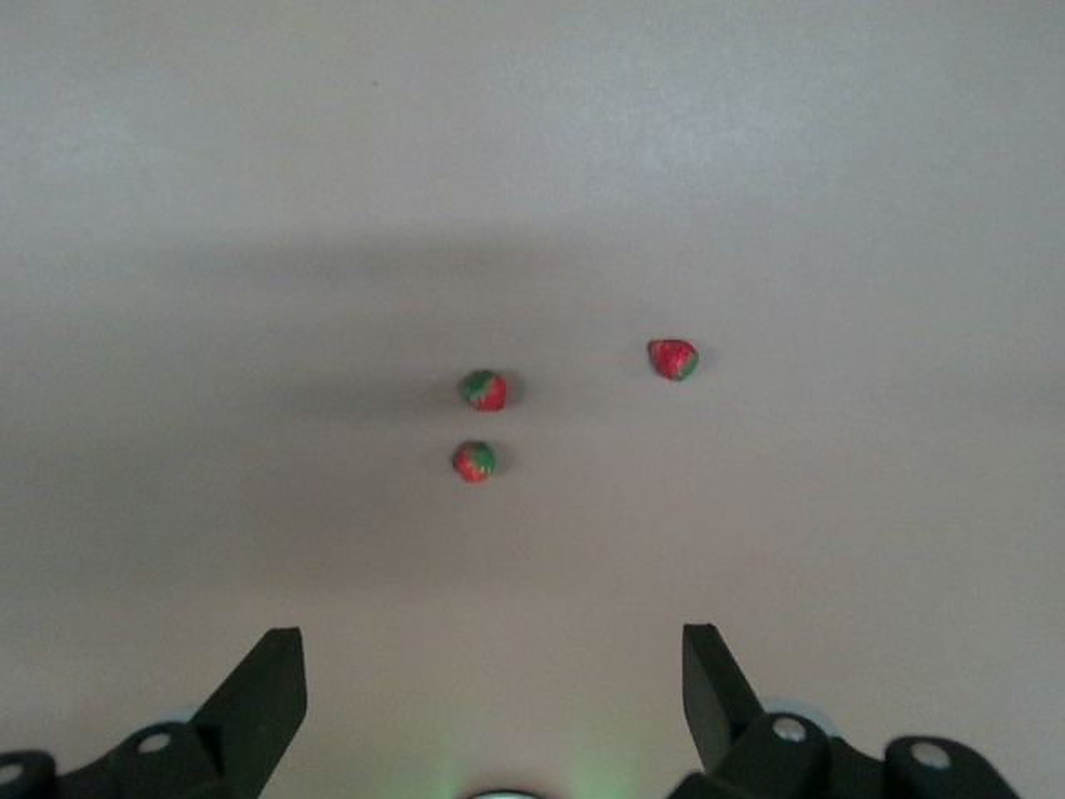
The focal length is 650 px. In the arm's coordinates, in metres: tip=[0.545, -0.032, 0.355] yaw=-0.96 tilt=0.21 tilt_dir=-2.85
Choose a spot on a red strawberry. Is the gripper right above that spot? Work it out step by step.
Red strawberry: pixel (674, 357)
Where the gripper would land: (548, 334)
Error right in the picture ~ 0.096 m
Error up in the picture ~ -0.011 m
Picture right, in the arm's axes = (cos(yaw), sin(yaw)) = (cos(-0.96), sin(-0.96)) = (0.574, -0.819)
Picture up, in the arm's axes = (-sin(yaw), cos(yaw)) = (0.819, 0.574)
Move = error right * picture right + error up * picture up = 0.096 * (0.574, -0.819) + (-0.011) * (0.819, 0.574) = (0.046, -0.085) m
Goal = tip + move = (0.545, -0.032) + (0.046, -0.085) = (0.591, -0.117) m
Distance to move = sqrt(0.046**2 + (-0.085)**2) = 0.097 m
Lined up (within 0.02 m)? 0.097 >= 0.02, so no
